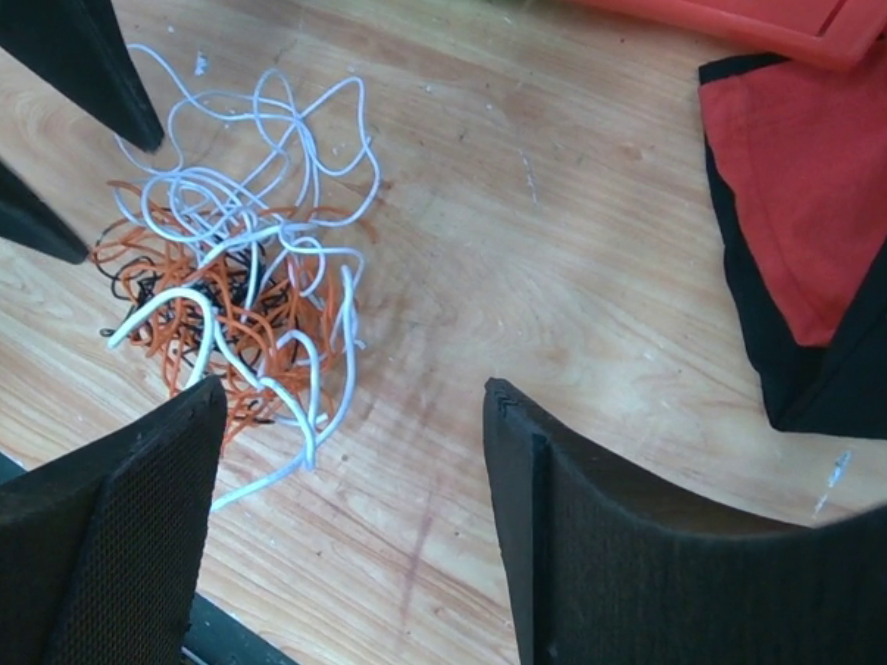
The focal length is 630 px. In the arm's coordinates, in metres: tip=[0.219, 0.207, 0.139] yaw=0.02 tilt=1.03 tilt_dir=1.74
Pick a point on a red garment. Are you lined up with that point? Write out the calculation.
Red garment: pixel (825, 139)
Spot straight below the gripper: (441, 397)
Offset right in the picture ≈ 0.150 m
Offset up in the picture ≈ 0.095 m
Picture right, in the arm's axes = (cos(yaw), sin(yaw)) = (cos(0.02), sin(0.02)) = (1.000, 0.020)
Picture up, in the arm's axes = (-sin(yaw), cos(yaw)) = (-0.020, 1.000)
Move = offset right × picture right + offset up × picture up = 0.150 × (1.000, 0.020) + 0.095 × (-0.020, 1.000) = (0.148, 0.098) m
New position = tip + move = (0.219, 0.207) + (0.148, 0.098) = (0.367, 0.305) m
Distance to move = √(0.148² + 0.098²) = 0.178 m
Lined up (within 0.02 m)? 0.178 ≥ 0.02, so no
